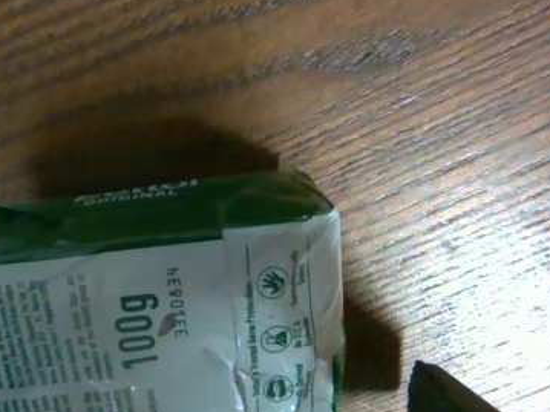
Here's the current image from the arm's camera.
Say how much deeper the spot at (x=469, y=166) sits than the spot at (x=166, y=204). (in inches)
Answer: 1.0 inches
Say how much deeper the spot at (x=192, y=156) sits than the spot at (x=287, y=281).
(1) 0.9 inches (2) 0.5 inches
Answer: 1
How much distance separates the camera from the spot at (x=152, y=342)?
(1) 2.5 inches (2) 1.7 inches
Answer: 1
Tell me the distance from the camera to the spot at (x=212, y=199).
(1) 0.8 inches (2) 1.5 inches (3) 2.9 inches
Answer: 3
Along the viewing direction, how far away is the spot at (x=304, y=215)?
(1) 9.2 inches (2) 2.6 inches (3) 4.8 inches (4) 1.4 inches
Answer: 2
